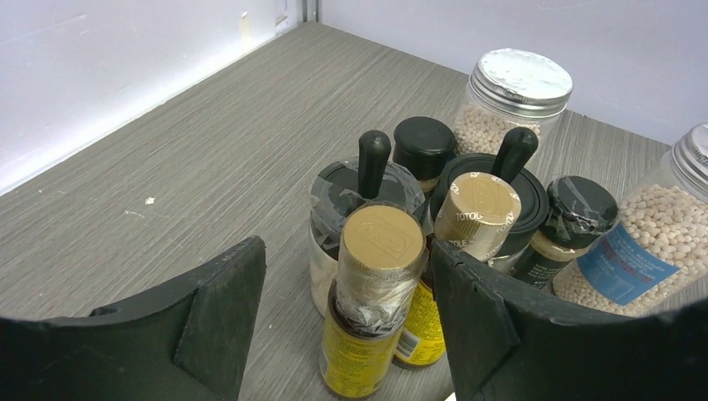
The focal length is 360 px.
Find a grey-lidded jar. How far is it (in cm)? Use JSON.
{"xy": [519, 85], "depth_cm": 20.4}
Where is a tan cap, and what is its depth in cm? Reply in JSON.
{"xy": [480, 209], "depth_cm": 13.6}
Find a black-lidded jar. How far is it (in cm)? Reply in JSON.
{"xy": [584, 215], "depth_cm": 20.0}
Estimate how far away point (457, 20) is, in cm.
49.7
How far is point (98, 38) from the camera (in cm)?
34.6
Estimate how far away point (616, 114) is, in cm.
46.5
